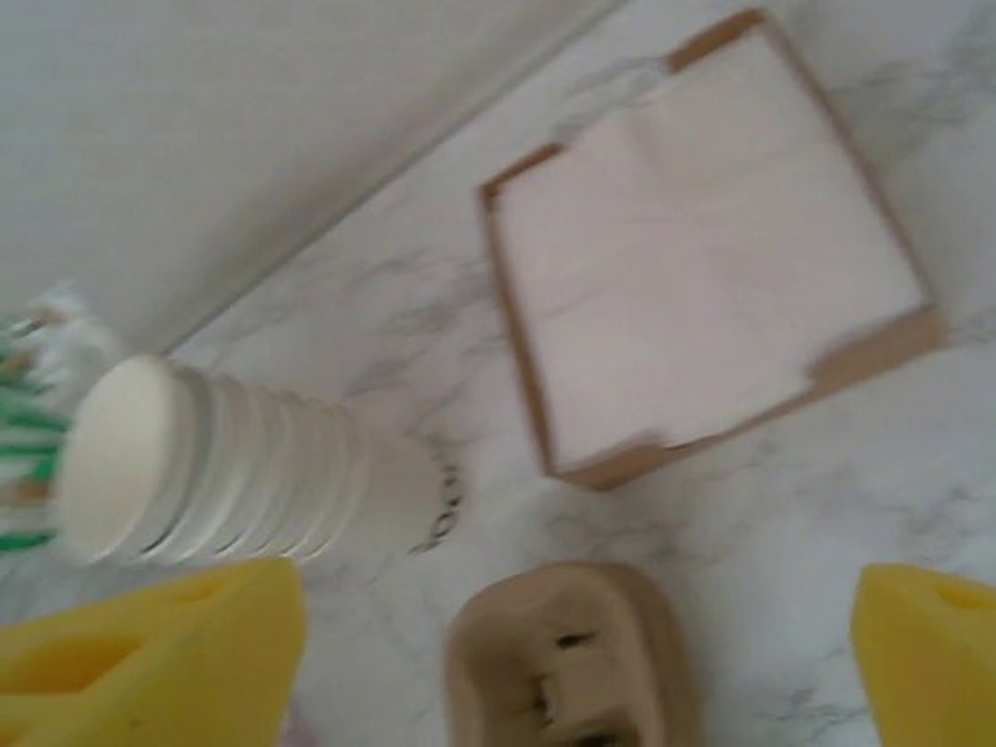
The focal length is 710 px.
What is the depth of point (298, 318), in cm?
62.0
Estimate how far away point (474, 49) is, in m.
0.564
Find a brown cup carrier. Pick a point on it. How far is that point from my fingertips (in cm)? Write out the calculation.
Where the fingertips would meet: at (577, 590), depth ≈ 9.3 cm
Brown cup carrier: at (567, 652), depth ≈ 34.6 cm
Forward = object depth - fingertip depth = 34.6 - 9.3 = 25.3 cm
Right of the fingertips ≈ -0.4 cm
Down from the fingertips ≈ 12.7 cm
Distance = √(forward² + right² + down²) = √(25.3² + (-0.4)² + 12.7²) = 28.3 cm
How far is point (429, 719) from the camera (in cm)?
42.4
